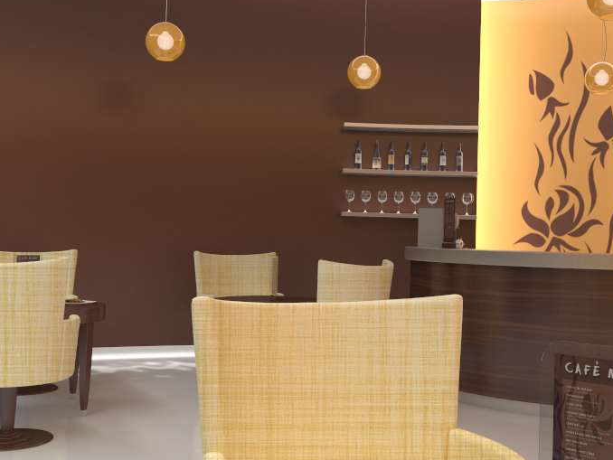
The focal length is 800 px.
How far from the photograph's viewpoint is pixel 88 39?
7434mm

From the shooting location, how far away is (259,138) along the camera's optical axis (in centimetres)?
789

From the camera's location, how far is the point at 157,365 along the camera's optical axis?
7131mm

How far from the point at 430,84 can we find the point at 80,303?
4260mm

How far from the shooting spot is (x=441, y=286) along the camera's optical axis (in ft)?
19.3

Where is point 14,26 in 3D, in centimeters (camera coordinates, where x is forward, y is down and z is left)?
(719, -178, 254)

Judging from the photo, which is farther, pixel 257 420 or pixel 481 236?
pixel 481 236

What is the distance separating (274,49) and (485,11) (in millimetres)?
2462

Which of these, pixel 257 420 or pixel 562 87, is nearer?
pixel 257 420

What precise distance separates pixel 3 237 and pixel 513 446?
4.79 m

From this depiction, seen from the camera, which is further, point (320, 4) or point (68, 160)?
point (320, 4)

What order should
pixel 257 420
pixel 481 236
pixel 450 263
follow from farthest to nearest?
pixel 481 236 → pixel 450 263 → pixel 257 420

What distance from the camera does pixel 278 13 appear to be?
7.93 metres

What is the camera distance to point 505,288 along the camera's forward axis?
5.41 m

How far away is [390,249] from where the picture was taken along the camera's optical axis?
26.2 feet

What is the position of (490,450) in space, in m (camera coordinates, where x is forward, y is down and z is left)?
(1.88, 0.52, -0.44)

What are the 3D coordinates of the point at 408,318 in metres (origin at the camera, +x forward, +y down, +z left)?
(2.14, 0.24, -0.27)

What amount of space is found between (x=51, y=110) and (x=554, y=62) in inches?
200

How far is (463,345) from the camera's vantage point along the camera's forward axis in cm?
566

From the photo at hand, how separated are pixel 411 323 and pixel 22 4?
621 cm

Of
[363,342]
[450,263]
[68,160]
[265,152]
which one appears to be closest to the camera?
[363,342]

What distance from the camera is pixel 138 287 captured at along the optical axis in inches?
299

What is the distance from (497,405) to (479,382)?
0.64 feet
